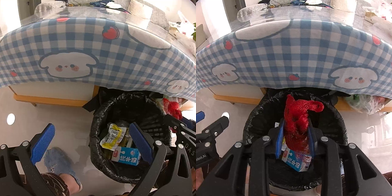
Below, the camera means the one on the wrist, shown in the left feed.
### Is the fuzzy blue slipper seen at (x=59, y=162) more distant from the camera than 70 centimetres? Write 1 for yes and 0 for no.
0

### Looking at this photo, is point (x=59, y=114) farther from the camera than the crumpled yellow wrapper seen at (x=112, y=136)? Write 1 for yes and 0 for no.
1

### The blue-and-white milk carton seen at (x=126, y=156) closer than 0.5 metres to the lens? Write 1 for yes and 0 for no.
1

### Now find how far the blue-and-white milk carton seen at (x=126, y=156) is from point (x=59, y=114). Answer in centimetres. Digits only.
39.9

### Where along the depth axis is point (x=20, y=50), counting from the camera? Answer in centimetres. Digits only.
11.9

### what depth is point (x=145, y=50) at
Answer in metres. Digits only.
0.137

